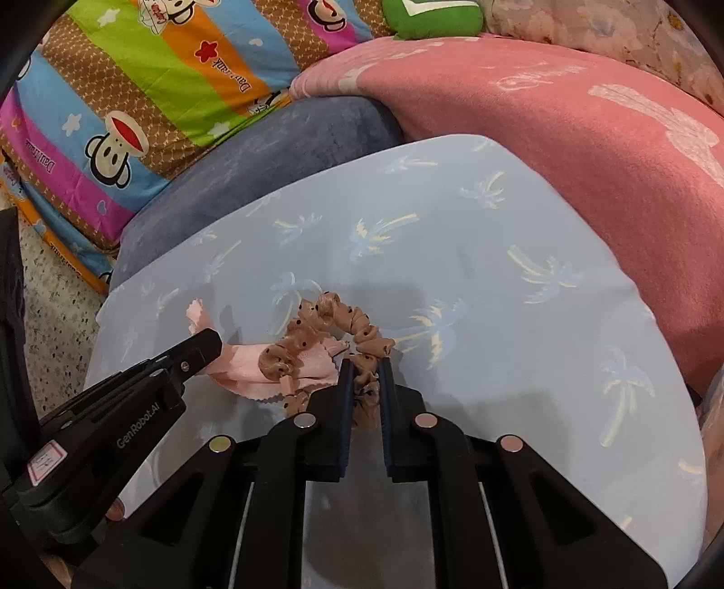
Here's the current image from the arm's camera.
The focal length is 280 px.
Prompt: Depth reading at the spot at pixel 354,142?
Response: About 494 millimeters

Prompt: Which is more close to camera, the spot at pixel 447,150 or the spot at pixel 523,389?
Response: The spot at pixel 523,389

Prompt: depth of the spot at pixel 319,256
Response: About 206 millimeters

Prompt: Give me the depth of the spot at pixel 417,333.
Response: About 148 millimeters

